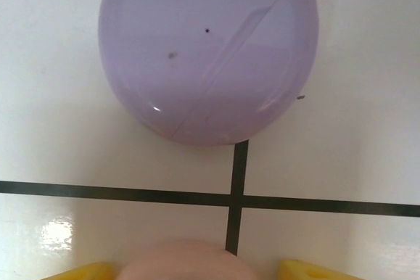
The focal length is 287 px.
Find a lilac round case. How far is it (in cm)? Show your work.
Pixel: (208, 66)
Edges: (104, 69), (310, 69)
Span in pixels = 310 - 104 = 206 px
True span ≈ 4.7 cm
Distance = focal length × true span / span in pixels = 287 × 4.7 / 206 = 6.5 cm
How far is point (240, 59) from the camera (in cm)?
6.1
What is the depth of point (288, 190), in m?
0.086
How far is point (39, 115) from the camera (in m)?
0.083
